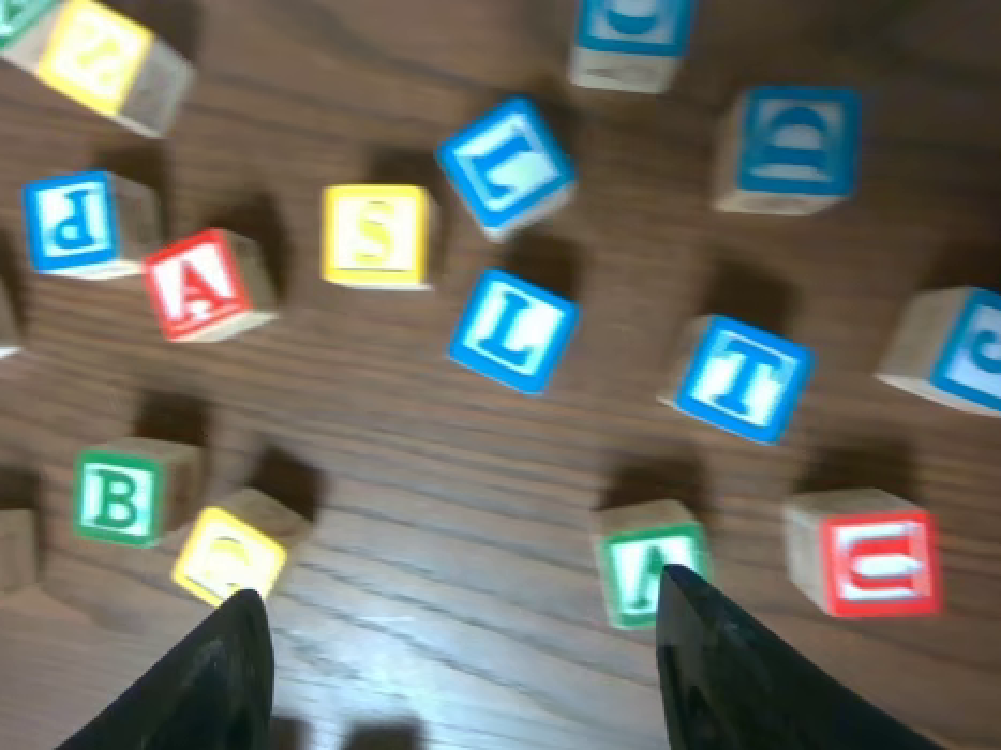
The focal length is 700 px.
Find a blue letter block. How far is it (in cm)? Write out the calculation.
Pixel: (509, 170)
Edge pixels: (463, 200), (554, 140)
Size in the image = sqrt((554 - 463)^2 + (200 - 140)^2) = 109 px
Real size ≈ 3.2 cm
Depth = focal length * real size / size in the image = 700 * 3.2 / 109 = 20.6 cm
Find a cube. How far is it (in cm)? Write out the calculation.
Pixel: (980, 350)
Edge pixels: (960, 407), (999, 294)
Size in the image = sqrt((999 - 960)^2 + (407 - 294)^2) = 120 px
Real size ≈ 3.3 cm
Depth = focal length * real size / size in the image = 700 * 3.3 / 120 = 19.2 cm
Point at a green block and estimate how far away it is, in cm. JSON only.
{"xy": [637, 553], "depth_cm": 20.7}
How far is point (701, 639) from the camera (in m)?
0.079
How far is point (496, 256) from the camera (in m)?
0.238
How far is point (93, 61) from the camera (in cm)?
22.2
